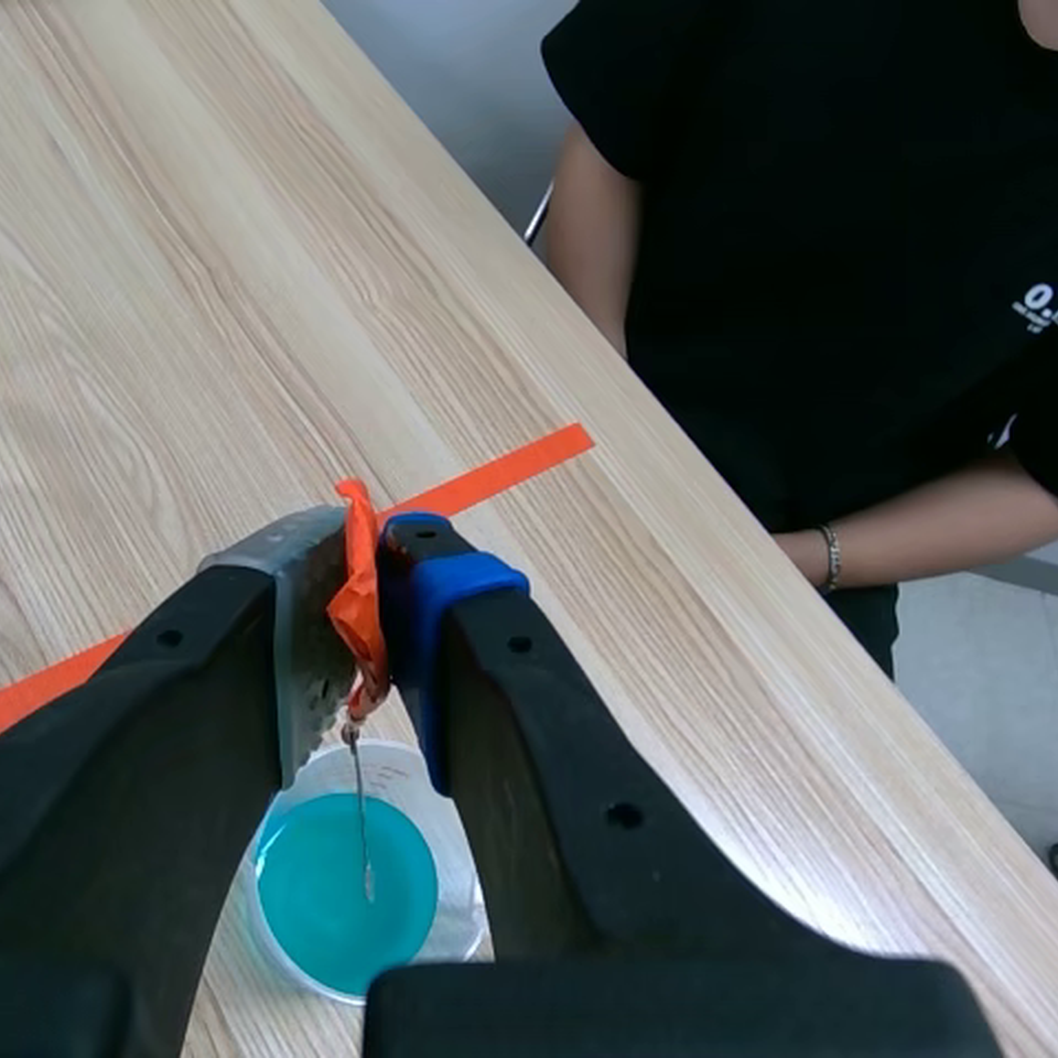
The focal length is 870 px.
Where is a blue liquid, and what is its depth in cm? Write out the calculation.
Position in the image: (340, 937)
Edge pixels: (275, 939), (419, 833)
Span in the image = sqrt((419 - 275)^2 + (939 - 833)^2) = 179 px
Actual span: about 7.3 cm
Depth = focal length * actual span / span in the image = 870 * 7.3 / 179 = 35.5 cm
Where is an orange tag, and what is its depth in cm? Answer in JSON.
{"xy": [355, 611], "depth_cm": 11.2}
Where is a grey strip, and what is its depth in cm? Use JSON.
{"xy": [1037, 574], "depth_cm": 147.2}
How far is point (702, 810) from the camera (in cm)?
45.3
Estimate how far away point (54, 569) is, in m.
0.432
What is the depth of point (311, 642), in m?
0.113
